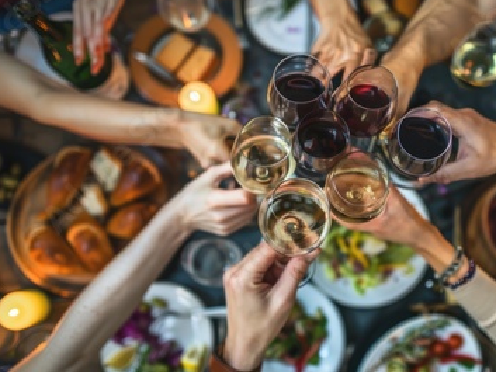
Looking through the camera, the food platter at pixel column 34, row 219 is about 111 cm away.
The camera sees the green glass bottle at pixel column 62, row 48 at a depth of 115 cm.
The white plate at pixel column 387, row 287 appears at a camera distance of 115 cm.
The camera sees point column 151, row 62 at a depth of 119 cm.
